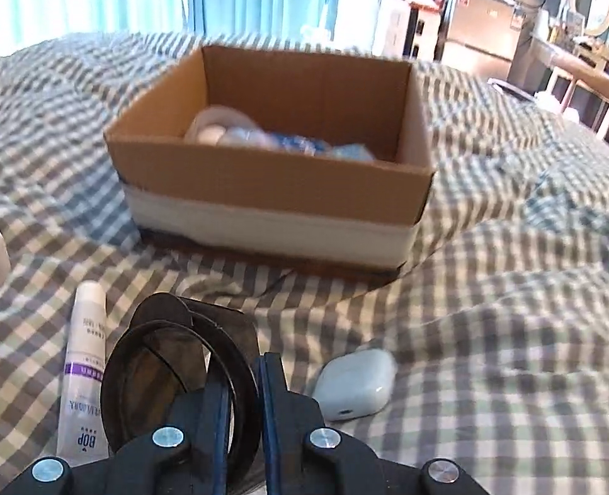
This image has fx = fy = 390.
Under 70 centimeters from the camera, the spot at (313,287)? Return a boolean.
True
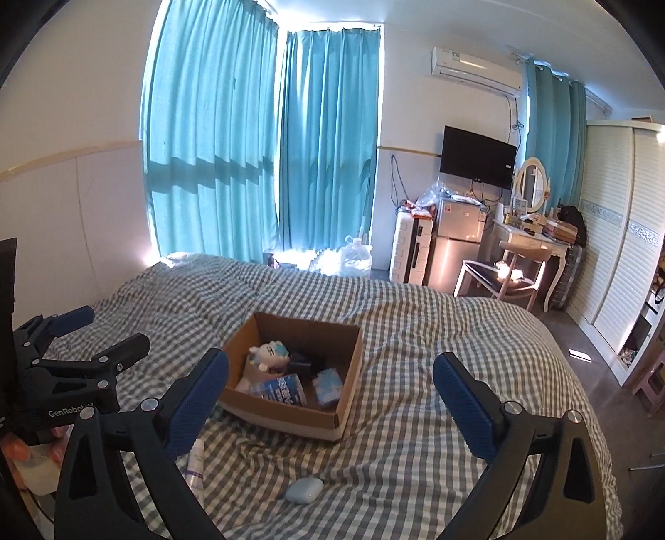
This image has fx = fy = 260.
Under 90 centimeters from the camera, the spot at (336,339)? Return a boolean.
True
